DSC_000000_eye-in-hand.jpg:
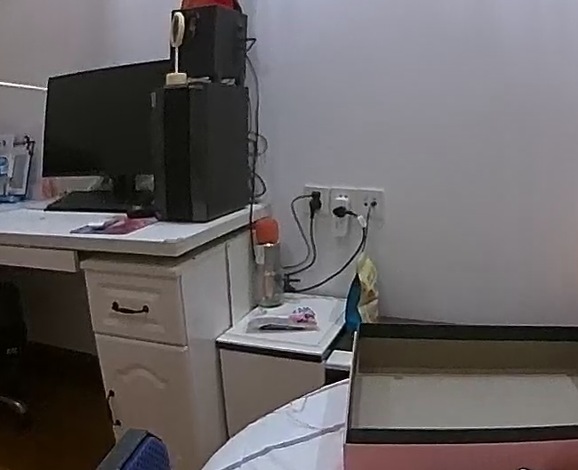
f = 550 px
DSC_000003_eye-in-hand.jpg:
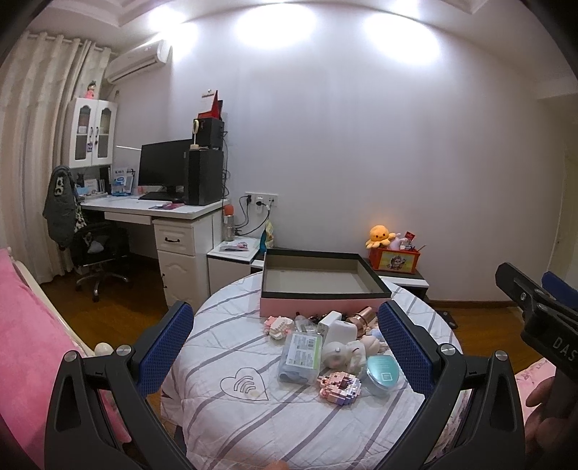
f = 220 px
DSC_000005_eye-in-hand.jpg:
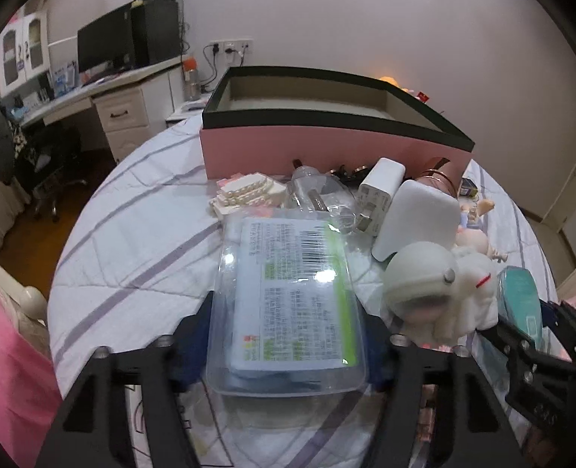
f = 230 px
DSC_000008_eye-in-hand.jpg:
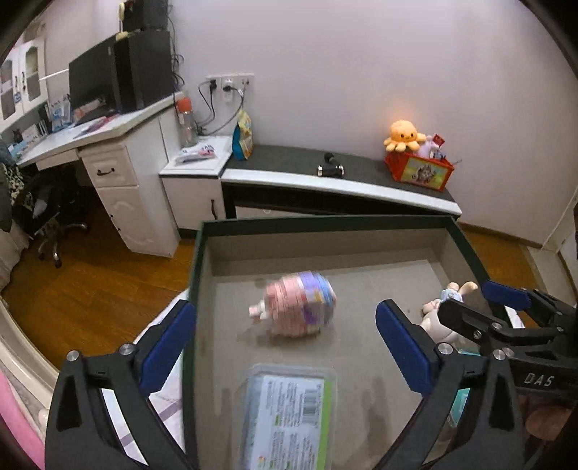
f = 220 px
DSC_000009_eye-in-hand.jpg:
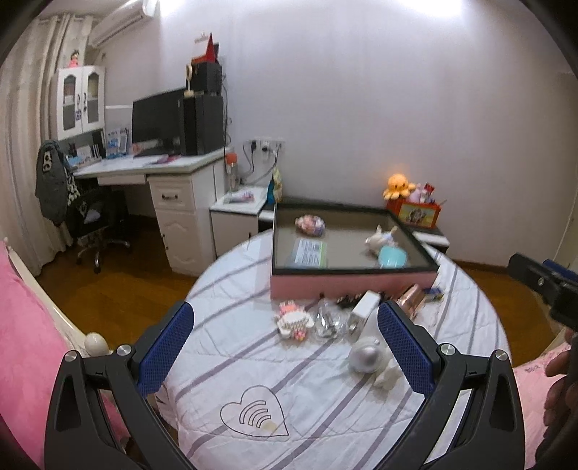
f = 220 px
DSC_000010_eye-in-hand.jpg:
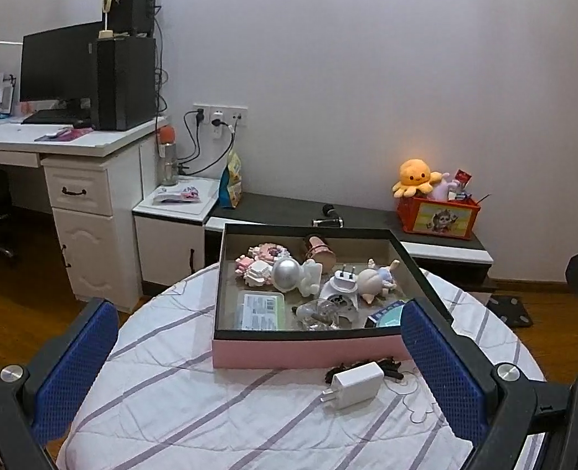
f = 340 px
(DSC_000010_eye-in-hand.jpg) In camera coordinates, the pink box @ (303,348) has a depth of 0.35 metres.
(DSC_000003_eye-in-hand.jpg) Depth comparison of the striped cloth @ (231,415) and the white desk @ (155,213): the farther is the white desk.
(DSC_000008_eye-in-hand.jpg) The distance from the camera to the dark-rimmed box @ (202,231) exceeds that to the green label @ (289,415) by 0.07 metres.
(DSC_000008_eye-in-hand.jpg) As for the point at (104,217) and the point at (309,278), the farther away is the point at (104,217).
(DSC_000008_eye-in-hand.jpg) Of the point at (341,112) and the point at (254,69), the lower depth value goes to the point at (254,69).
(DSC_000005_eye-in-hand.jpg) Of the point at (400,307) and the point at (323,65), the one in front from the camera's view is the point at (400,307).
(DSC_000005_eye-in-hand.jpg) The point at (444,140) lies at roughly 0.18 metres from the camera.
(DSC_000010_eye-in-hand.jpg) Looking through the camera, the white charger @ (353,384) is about 0.31 metres away.
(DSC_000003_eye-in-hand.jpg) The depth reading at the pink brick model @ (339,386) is 0.25 metres.
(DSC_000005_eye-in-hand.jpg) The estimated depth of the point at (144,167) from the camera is 0.19 metres.
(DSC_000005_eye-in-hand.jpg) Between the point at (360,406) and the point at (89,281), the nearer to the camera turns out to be the point at (360,406).
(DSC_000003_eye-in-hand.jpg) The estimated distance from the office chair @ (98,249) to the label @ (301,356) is 1.75 metres.
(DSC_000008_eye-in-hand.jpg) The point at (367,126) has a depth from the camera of 0.99 metres.
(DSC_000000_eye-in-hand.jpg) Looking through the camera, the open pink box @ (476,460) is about 0.39 metres away.
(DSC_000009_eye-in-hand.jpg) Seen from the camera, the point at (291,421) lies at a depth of 0.17 metres.
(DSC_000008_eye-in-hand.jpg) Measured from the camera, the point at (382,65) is 0.74 metres away.
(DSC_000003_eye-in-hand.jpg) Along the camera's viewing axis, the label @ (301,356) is 0.30 metres out.
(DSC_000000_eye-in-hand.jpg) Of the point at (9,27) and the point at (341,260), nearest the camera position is the point at (341,260).
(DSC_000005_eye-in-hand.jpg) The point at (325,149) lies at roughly 0.18 metres from the camera.
